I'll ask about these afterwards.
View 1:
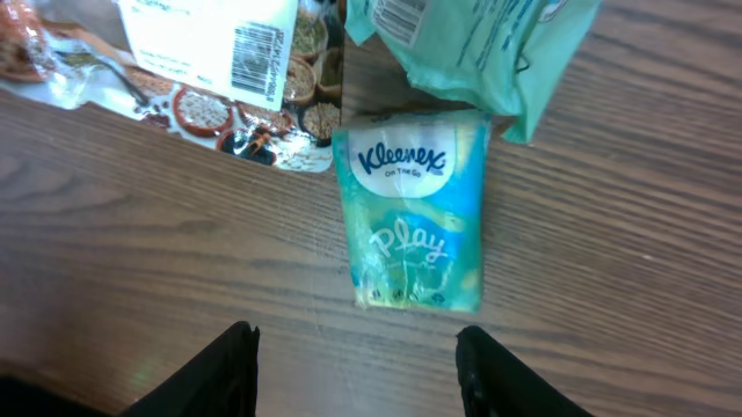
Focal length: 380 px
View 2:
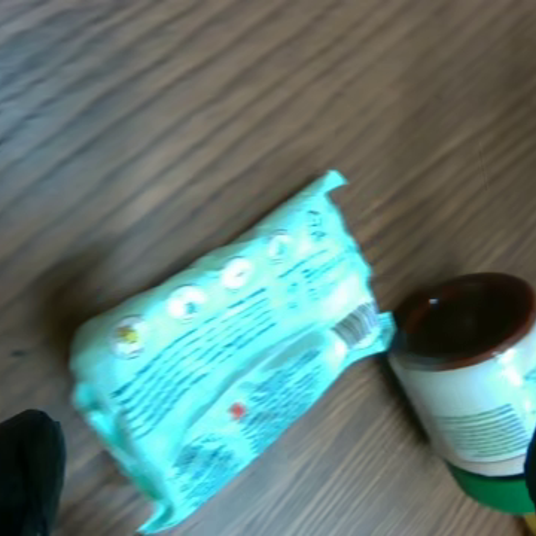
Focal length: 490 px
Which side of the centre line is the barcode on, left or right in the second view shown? right
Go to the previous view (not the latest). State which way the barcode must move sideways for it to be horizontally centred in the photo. right
